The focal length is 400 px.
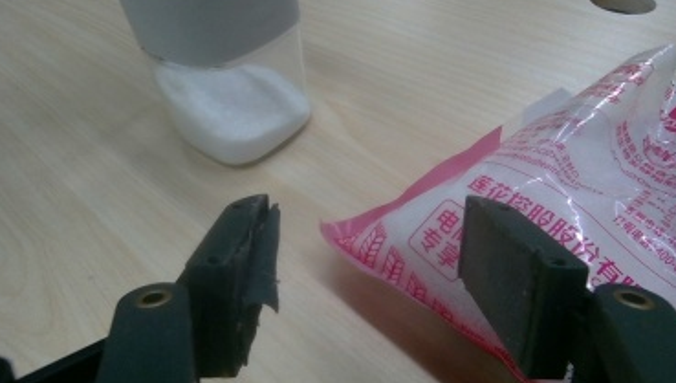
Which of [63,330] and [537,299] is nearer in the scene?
[537,299]

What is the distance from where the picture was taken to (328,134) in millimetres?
249

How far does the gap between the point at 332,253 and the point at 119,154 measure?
0.154m

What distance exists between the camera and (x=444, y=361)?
0.517 feet

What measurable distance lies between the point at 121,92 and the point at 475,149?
253mm

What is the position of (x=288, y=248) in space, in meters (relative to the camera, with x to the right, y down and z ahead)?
(-0.024, 0.028, 0.196)

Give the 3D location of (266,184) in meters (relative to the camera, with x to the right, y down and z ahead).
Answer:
(-0.040, -0.004, 0.224)

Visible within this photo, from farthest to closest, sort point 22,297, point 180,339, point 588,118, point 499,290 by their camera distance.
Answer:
point 22,297, point 588,118, point 499,290, point 180,339

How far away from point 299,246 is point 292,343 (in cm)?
4.8

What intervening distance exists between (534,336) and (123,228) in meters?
0.203

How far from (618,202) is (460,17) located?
0.837ft

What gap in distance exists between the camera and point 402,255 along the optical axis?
0.520 ft

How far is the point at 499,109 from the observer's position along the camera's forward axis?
25.9cm

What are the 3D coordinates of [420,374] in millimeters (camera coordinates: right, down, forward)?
(32, 72, 155)

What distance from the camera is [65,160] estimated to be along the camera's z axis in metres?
0.246

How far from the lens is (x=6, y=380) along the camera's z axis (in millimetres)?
50

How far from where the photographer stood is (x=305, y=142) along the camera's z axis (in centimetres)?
24.5

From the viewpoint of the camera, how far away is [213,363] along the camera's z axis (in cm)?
7.0

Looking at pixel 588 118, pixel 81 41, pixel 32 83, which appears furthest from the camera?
pixel 81 41

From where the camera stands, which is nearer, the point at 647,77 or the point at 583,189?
the point at 583,189

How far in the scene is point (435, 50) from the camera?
1.014 ft

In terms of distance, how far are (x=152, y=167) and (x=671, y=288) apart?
0.806ft

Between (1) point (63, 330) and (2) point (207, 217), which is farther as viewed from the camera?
(2) point (207, 217)
